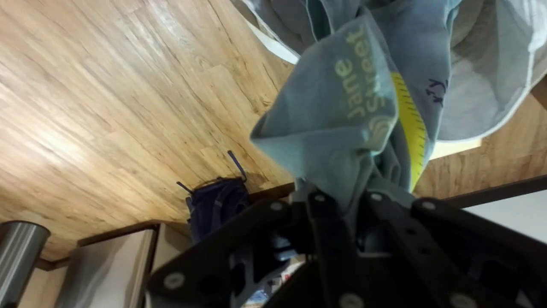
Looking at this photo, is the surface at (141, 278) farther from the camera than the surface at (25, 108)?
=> yep
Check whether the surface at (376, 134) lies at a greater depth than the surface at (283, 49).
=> nope
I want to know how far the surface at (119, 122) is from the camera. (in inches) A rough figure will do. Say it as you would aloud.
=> sixty-one inches
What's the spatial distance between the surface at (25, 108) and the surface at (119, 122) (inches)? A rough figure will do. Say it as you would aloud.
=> sixteen inches
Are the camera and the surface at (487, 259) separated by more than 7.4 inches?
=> nope
